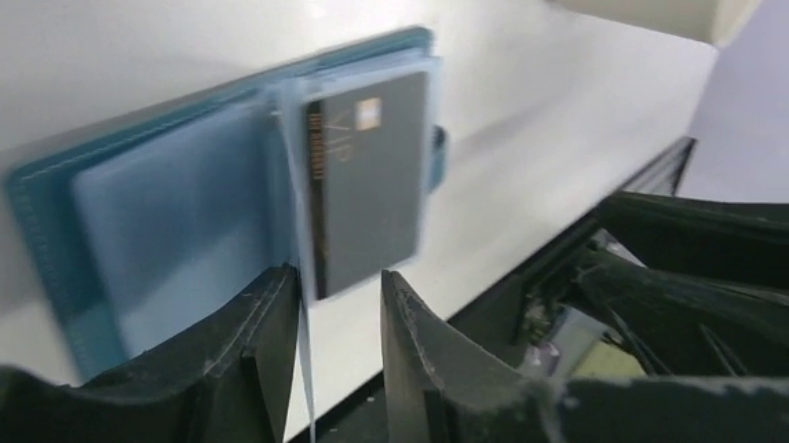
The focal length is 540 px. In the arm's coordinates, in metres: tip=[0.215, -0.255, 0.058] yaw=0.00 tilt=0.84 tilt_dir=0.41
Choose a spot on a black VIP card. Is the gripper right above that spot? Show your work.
Black VIP card: pixel (365, 130)
Where the gripper would land: (245, 214)
Error right in the picture ≈ 0.047 m
Error up in the picture ≈ 0.017 m
Picture right, in the arm's axes = (cos(yaw), sin(yaw)) = (cos(0.00), sin(0.00)) = (1.000, 0.000)
Picture up, in the arm's axes = (-sin(yaw), cos(yaw)) = (0.000, 1.000)
Move = error right · picture right + error up · picture up = 0.047 · (1.000, 0.000) + 0.017 · (0.000, 1.000) = (0.047, 0.017) m
Target = tip + move = (0.215, -0.255) + (0.047, 0.017) = (0.262, -0.238) m
Distance to move = √(0.047² + 0.017²) = 0.050 m
Lined up (within 0.02 m)? 0.050 ≥ 0.02, so no
